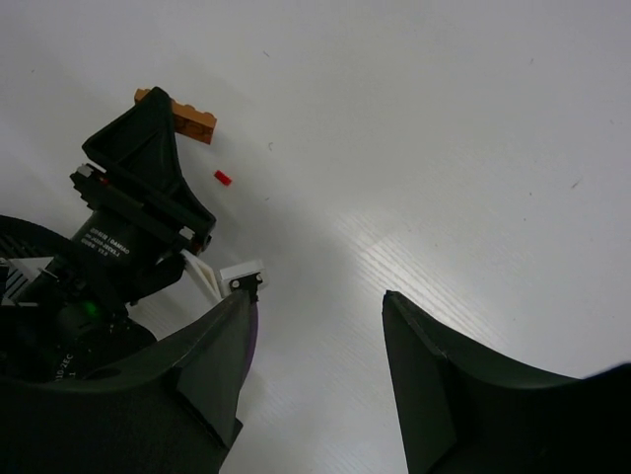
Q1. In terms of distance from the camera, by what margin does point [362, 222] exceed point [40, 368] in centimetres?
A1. 21.5

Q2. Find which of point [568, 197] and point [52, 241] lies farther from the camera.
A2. point [568, 197]

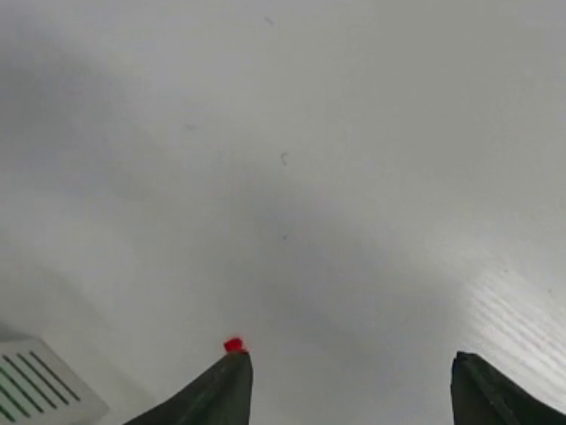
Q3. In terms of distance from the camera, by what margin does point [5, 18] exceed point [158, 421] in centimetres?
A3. 39.4

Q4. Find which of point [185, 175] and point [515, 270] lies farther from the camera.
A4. point [185, 175]

